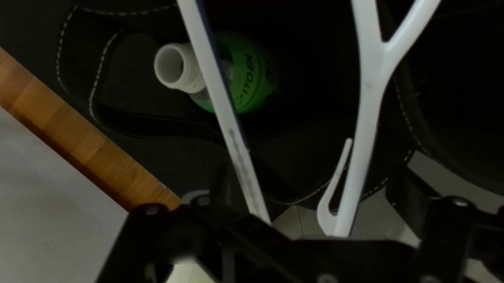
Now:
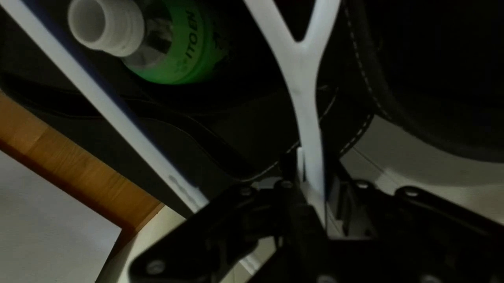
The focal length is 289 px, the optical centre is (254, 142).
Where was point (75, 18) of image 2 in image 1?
[159, 63]
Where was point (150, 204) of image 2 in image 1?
hidden
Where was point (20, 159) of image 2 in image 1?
[79, 169]
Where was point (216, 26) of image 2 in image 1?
[269, 65]
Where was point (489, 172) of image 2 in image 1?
out of view
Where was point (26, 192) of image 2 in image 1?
[83, 199]
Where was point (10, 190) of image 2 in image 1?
[70, 197]
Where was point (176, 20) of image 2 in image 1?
[237, 63]
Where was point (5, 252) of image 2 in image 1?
[62, 253]
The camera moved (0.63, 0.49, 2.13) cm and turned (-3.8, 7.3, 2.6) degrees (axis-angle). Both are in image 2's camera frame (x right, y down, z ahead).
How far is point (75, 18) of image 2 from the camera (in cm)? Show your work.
Same point in image 1: (159, 63)
Lens distortion: small
Corrected for the turn = (159, 63) rotated by (3.8, -7.3, -2.6) degrees = (109, 43)
Parallax in x = 109 - 75 = 34 px
Pixels from centre = 109 - 254 = -145 px
Depth = (focal length · move right - pixels from centre · move ahead) / parallax = (289 · 0.63 - (-145) · 2.13) / 34 = (182.07 - (-308.85)) / 34 = 490.92 / 34 = 14.4 cm
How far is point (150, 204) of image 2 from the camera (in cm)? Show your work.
Same point in image 1: hidden, so can't triangulate
Estimated depth ≈ 99.7 cm
